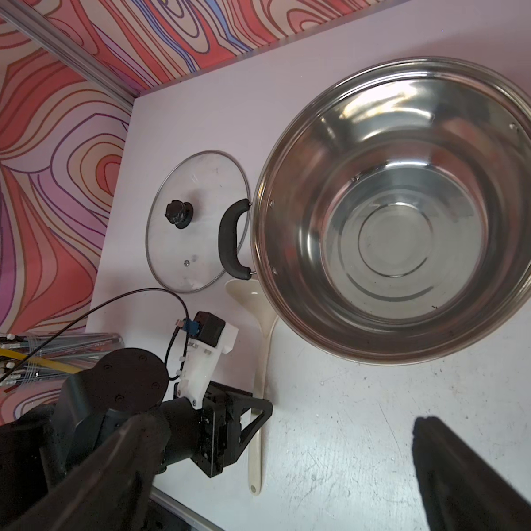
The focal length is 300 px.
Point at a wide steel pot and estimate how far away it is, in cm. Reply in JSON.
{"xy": [409, 209], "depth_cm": 36.7}
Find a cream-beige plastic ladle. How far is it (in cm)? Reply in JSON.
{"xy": [244, 290], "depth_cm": 46.3}
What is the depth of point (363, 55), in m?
0.445
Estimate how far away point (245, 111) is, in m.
0.541
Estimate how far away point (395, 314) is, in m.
0.348
